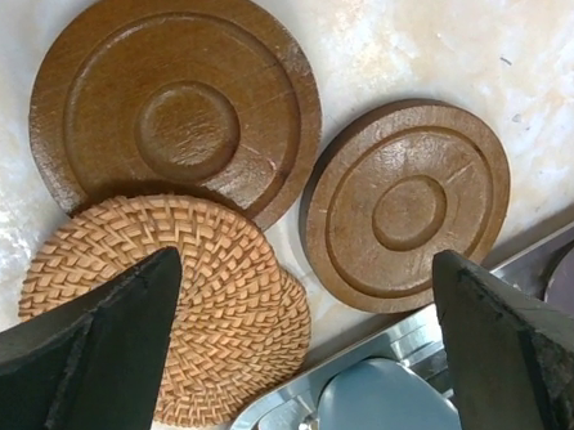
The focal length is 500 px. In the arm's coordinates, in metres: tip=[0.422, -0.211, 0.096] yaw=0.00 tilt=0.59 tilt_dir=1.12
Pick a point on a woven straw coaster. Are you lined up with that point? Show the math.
Woven straw coaster: at (241, 327)
Where the gripper would land: (261, 190)
Error right in the picture ≈ -0.012 m
Error up in the picture ≈ -0.065 m
Picture right, in the arm's axes = (cos(yaw), sin(yaw)) = (cos(0.00), sin(0.00)) = (1.000, 0.000)
Picture up, in the arm's axes = (-sin(yaw), cos(yaw)) = (0.000, 1.000)
Move = error right * picture right + error up * picture up = -0.012 * (1.000, 0.000) + (-0.065) * (0.000, 1.000) = (-0.012, -0.065) m
New position = tip + move = (0.422, -0.211) + (-0.012, -0.065) = (0.410, -0.276) m
Length of the move = sqrt((-0.012)^2 + (-0.065)^2) = 0.066 m
Lined up (within 0.02 m)? 0.066 >= 0.02, so no
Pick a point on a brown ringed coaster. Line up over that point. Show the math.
Brown ringed coaster: at (409, 184)
Where the gripper would land: (261, 190)
Error right in the picture ≈ 0.073 m
Error up in the picture ≈ -0.007 m
Picture right, in the arm's axes = (cos(yaw), sin(yaw)) = (cos(0.00), sin(0.00)) = (1.000, 0.000)
Picture up, in the arm's axes = (-sin(yaw), cos(yaw)) = (0.000, 1.000)
Move = error right * picture right + error up * picture up = 0.073 * (1.000, 0.000) + (-0.007) * (0.000, 1.000) = (0.073, -0.007) m
New position = tip + move = (0.422, -0.211) + (0.073, -0.007) = (0.495, -0.218) m
Length of the move = sqrt(0.073^2 + (-0.007)^2) = 0.073 m
Lined up before the move (within 0.02 m)? 0.073 >= 0.02, so no
